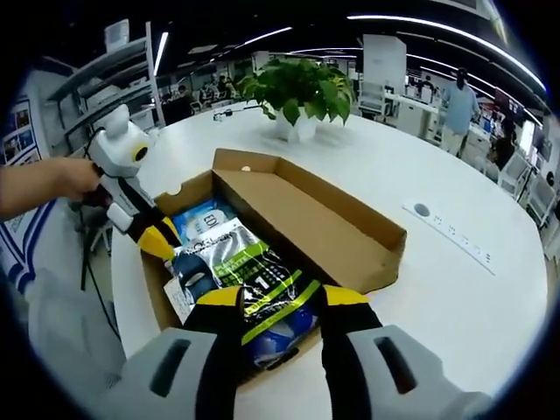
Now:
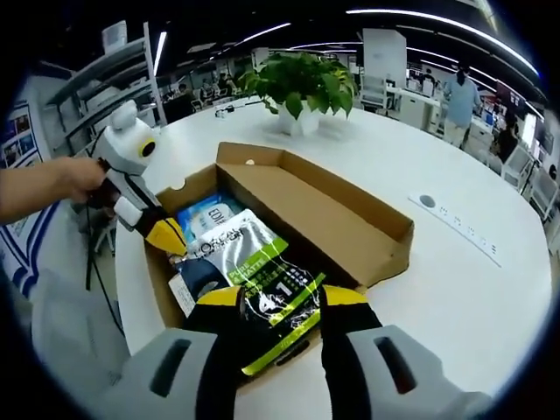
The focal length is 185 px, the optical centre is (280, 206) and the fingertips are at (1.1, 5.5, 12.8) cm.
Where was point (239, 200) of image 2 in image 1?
[234, 207]
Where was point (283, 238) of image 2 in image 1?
[275, 247]
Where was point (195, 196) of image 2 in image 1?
[191, 201]
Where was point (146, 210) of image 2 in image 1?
[137, 216]
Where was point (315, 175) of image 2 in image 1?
[310, 183]
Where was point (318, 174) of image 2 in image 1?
[313, 182]
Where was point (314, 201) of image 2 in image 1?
[308, 209]
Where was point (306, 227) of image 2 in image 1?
[299, 236]
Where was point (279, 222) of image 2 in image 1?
[272, 231]
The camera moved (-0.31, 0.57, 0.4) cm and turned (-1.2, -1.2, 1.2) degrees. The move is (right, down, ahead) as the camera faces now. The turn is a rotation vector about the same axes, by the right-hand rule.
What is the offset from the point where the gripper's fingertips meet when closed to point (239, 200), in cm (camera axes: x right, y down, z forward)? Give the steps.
Match in image 1: (234, 207)
Lens distortion: small
Corrected for the turn = (234, 207) rotated by (1.2, 1.2, -1.2) degrees = (238, 204)
Shift in y = 204 − 200 = 4 px, too small to triangulate
Depth ≈ 27.8 cm
Right of the camera ≈ -6.4 cm
Down from the camera ≈ -0.9 cm
From the fingertips = (right, down, depth) − fingertips = (-6.4, -0.9, 27.8) − (1.1, 5.5, 12.8) = (-7.5, -6.4, 15.0) cm
Between the fingers? no
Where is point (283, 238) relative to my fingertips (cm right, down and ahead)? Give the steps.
Match in image 1: (275, 247)
Lens distortion: small
Corrected for the turn = (275, 247) rotated by (1.2, 1.2, -1.2) degrees = (280, 243)
Shift in y = 243 − 238 = 5 px, too small to triangulate
Depth ≈ 20.2 cm
Right of the camera = (x − centre x) × depth ÷ focal length = (283 − 280) × 20.2 ÷ 185 = 0.3 cm
Down from the camera = (y − centre y) × depth ÷ focal length = (238 − 206) × 20.2 ÷ 185 = 3.5 cm
From the fingertips = (right, down, depth) − fingertips = (0.3, 3.5, 20.2) − (1.1, 5.5, 12.8) = (-0.8, -2.0, 7.4) cm
Between the fingers? no
